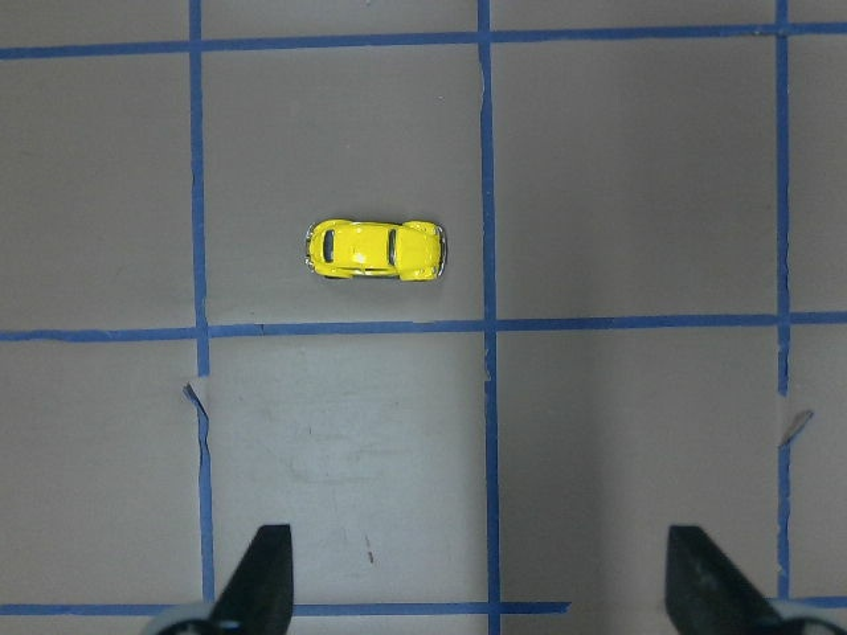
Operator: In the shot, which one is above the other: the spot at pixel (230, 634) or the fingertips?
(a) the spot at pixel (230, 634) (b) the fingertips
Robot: b
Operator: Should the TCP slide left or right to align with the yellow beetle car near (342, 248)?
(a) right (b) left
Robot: b
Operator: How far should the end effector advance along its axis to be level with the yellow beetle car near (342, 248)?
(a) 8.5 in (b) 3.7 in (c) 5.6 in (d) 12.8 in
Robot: d
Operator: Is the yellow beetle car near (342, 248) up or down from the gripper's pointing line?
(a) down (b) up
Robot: b
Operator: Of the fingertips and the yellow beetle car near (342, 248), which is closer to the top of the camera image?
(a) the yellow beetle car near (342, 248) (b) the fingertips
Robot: a
